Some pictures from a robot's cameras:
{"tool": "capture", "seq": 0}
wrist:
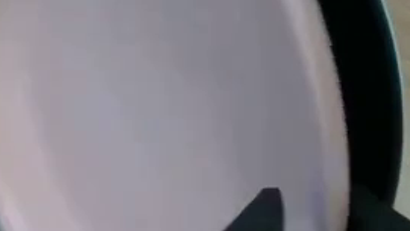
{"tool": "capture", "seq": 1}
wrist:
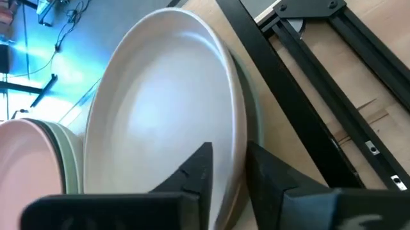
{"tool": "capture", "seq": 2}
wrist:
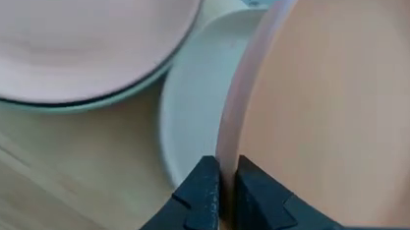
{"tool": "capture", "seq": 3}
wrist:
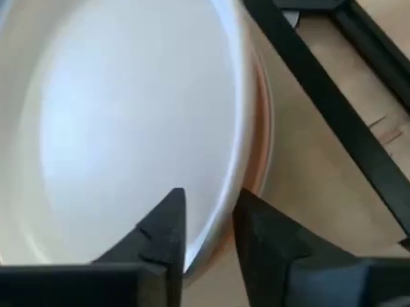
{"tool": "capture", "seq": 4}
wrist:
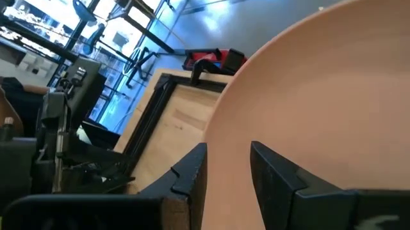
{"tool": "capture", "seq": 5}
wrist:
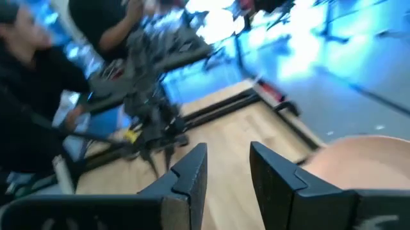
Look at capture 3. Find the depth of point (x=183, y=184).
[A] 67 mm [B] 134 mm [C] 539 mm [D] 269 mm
[B] 134 mm
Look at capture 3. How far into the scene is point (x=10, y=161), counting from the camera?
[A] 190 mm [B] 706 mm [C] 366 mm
[A] 190 mm
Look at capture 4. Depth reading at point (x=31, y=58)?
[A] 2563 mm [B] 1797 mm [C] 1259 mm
[A] 2563 mm
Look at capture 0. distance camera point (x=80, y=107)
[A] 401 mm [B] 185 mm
[B] 185 mm
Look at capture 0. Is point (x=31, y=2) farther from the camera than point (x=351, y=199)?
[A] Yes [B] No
[A] Yes
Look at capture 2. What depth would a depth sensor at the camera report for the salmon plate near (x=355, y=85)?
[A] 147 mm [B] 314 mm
[A] 147 mm
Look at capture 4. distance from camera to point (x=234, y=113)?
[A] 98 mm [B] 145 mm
[B] 145 mm
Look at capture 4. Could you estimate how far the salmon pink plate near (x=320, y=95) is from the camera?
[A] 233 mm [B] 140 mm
[B] 140 mm
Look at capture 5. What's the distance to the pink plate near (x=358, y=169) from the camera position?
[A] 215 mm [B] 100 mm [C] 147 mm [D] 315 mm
[D] 315 mm
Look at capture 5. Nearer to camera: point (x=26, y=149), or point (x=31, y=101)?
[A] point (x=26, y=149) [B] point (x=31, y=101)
[A] point (x=26, y=149)
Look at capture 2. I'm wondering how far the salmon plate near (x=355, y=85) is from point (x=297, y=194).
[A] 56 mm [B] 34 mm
[A] 56 mm
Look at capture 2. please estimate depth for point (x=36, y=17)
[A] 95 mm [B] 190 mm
[B] 190 mm
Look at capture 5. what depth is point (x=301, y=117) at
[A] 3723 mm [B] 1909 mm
[B] 1909 mm
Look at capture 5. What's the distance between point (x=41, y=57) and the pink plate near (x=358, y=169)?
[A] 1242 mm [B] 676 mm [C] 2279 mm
[A] 1242 mm
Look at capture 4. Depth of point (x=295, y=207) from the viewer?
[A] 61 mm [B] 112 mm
[A] 61 mm
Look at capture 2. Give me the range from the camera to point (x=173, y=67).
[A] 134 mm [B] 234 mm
[B] 234 mm
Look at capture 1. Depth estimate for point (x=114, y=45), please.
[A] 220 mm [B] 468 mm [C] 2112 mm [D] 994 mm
[C] 2112 mm
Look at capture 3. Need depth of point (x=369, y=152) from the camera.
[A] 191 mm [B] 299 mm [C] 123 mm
[C] 123 mm
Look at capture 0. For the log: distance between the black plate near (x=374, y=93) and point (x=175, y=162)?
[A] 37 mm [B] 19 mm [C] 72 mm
[C] 72 mm
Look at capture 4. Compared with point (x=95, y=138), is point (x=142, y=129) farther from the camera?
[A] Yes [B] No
[B] No
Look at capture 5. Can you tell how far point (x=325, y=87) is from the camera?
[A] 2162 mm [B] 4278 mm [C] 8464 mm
[A] 2162 mm
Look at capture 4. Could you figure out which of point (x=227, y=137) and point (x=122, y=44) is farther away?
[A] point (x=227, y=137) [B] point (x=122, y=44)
[B] point (x=122, y=44)
